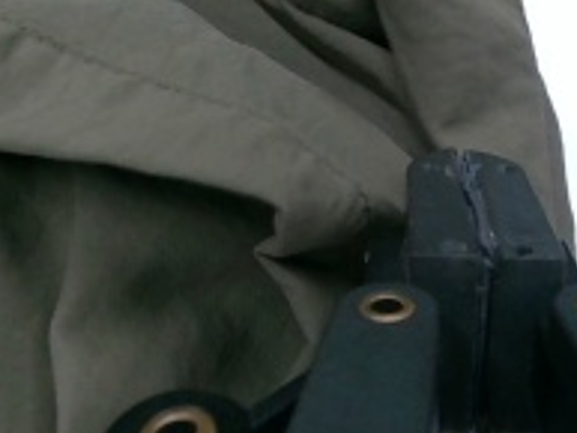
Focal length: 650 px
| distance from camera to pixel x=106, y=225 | 0.14 m. |
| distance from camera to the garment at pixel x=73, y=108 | 0.12 m. |
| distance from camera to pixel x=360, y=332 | 0.07 m. |
